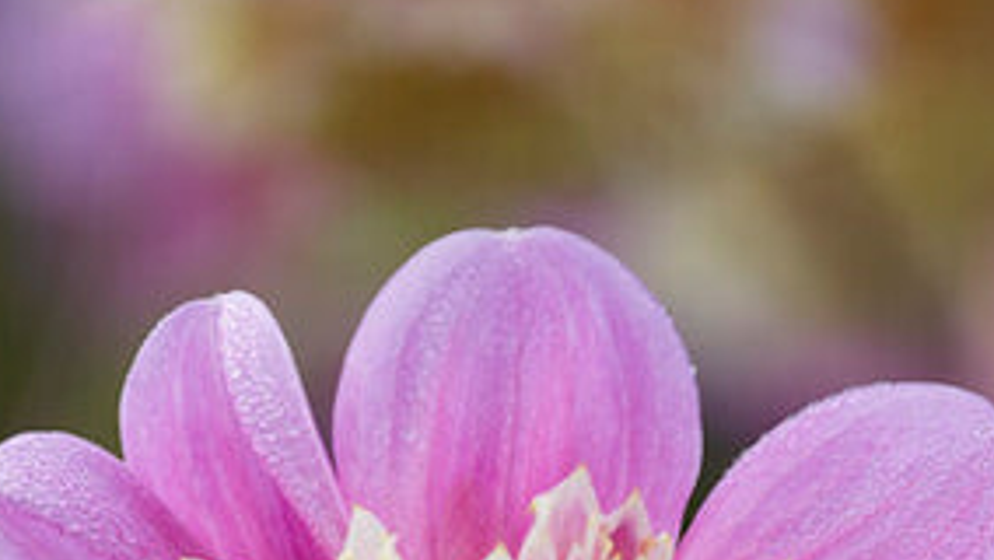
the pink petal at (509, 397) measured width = 0.024 metres
